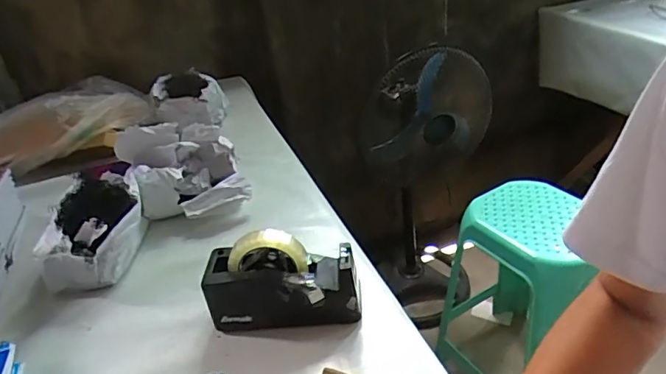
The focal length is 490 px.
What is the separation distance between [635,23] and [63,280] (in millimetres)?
2025

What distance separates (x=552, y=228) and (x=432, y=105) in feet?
1.54

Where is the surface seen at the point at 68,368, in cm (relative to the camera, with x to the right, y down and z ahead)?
(-34.8, 23.9, 65.0)

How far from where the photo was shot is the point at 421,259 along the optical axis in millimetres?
2073

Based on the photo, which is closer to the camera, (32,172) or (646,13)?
(32,172)

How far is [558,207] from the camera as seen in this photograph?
4.094 ft

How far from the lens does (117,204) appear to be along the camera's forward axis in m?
0.83

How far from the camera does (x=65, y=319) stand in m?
0.73

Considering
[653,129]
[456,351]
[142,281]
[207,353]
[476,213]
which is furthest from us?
[456,351]

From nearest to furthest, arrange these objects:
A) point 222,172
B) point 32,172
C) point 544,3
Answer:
point 222,172, point 32,172, point 544,3

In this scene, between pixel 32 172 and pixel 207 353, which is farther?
pixel 32 172

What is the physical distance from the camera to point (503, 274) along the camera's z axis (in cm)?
163.3

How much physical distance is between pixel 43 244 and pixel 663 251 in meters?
0.78

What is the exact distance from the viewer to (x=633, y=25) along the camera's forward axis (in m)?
1.84

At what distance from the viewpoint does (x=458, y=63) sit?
1443 mm

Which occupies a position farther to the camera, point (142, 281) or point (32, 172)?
point (32, 172)

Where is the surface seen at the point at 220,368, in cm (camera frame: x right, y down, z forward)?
(-14.3, 23.1, 62.7)

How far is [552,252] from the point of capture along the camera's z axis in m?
1.10

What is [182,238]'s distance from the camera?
2.911 ft

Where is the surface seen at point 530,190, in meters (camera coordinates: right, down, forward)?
(0.527, 0.009, 1.319)

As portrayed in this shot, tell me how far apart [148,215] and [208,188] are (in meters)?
0.12

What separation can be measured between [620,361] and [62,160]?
44.41 inches

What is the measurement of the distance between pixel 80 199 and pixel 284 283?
1.300 ft
